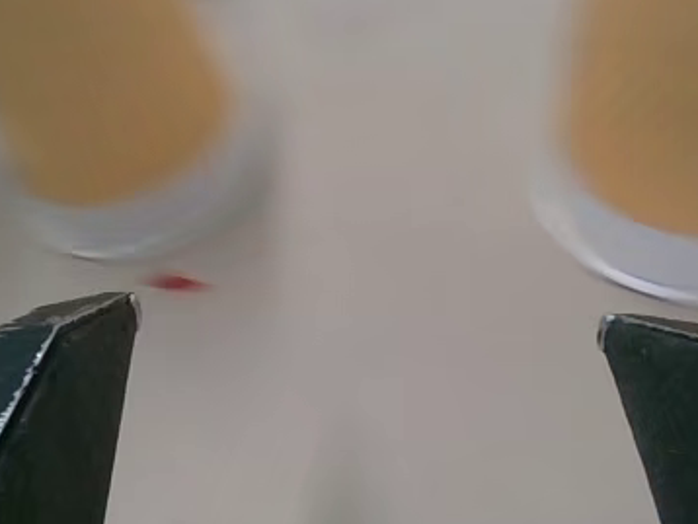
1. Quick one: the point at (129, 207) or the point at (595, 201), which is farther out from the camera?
point at (129, 207)
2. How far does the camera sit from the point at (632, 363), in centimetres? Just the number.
9.7
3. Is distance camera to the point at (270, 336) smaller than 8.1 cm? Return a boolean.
false
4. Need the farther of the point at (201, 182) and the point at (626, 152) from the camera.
point at (201, 182)
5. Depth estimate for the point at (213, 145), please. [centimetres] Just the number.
22.9
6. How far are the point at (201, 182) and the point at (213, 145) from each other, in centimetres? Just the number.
1.2
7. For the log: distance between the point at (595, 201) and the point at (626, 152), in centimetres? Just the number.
2.0
